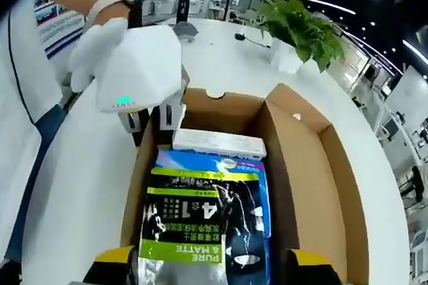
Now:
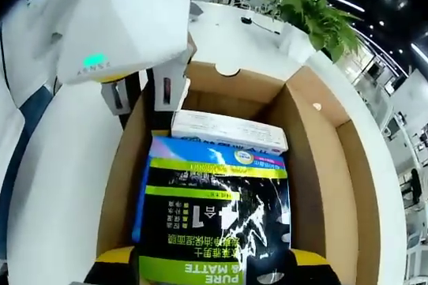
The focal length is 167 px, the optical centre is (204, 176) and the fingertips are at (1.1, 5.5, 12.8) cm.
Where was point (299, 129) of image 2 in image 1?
[275, 138]
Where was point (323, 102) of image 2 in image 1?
[302, 112]
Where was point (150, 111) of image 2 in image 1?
[156, 130]
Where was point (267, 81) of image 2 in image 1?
[249, 100]
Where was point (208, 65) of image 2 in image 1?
[200, 90]
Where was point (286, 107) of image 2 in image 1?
[266, 120]
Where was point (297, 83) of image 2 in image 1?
[275, 98]
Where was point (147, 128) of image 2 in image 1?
[154, 143]
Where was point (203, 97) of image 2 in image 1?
[198, 116]
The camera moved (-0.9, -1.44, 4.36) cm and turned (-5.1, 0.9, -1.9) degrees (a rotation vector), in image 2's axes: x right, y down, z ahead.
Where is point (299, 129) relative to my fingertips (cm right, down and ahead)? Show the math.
Match in image 1: (275, 138)
Lens distortion: too large to triangulate
Estimated depth ≈ 14.4 cm
Right of the camera ≈ 9.6 cm
Down from the camera ≈ -4.8 cm
Offset = (right, down, depth) − fingertips = (9.6, -4.8, 14.4) − (1.1, 5.5, 12.8) = (8.5, -10.3, 1.6) cm
If I closed now, would that point be between the fingertips? no
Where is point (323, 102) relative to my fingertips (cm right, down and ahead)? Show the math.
Match in image 1: (302, 112)
Lens distortion: too large to triangulate
Estimated depth ≈ 18.1 cm
Right of the camera ≈ 17.6 cm
Down from the camera ≈ -11.0 cm
Offset = (right, down, depth) − fingertips = (17.6, -11.0, 18.1) − (1.1, 5.5, 12.8) = (16.5, -16.5, 5.3) cm
If I closed now, would that point be between the fingertips? no
